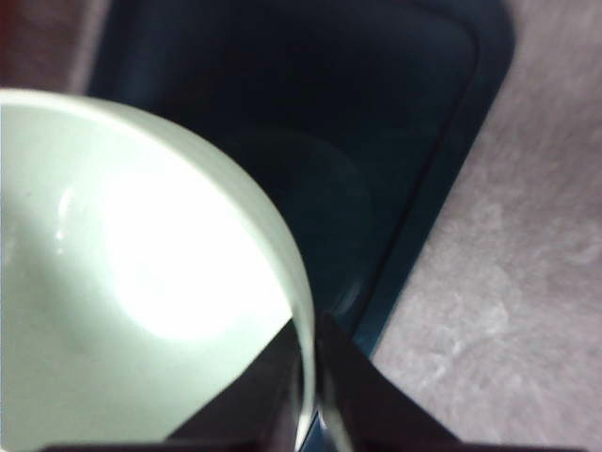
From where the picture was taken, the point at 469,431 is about 17.5 centimeters away.
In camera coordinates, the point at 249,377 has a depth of 8.7 centimeters.
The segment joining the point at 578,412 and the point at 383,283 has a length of 8.8 centimeters.
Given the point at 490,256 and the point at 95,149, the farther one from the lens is the point at 490,256.
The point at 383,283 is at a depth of 17.1 centimeters.
